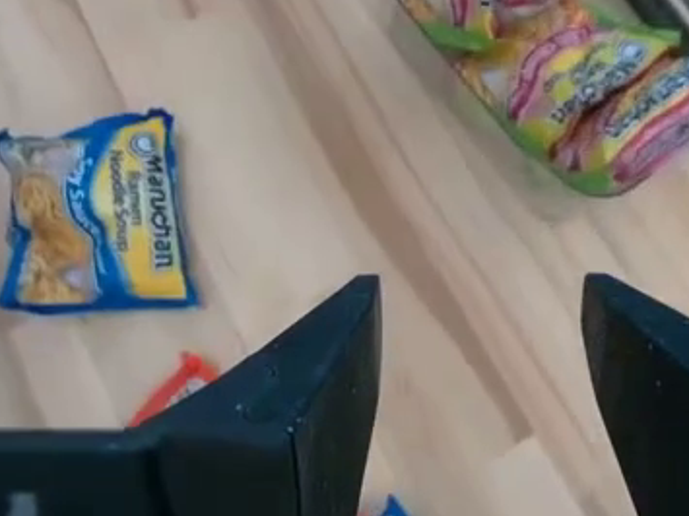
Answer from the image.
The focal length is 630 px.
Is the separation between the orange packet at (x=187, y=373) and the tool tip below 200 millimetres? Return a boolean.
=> false
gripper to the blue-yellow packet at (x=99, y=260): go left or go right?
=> Pretty sure it's left.
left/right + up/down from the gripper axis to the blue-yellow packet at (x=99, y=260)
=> You'd move 221 millimetres left and 127 millimetres down.
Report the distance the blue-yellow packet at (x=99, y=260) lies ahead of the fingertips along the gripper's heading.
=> 263 millimetres ahead.
